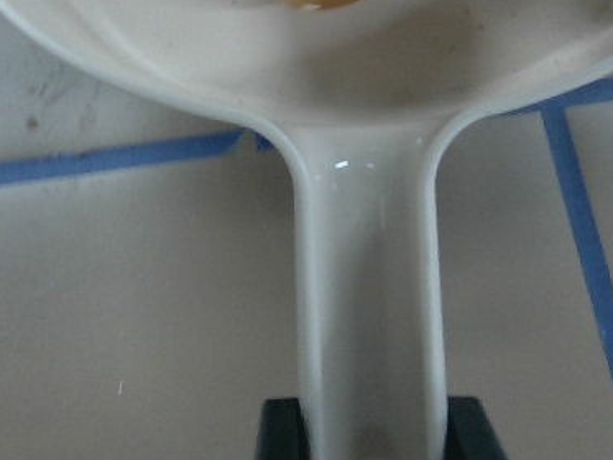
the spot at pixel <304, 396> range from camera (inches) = 5.9
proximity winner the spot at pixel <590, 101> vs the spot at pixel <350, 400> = spot at pixel <350, 400>
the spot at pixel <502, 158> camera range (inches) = 12.6
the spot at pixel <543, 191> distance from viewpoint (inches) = 12.5
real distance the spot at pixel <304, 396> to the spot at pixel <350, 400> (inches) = 0.4
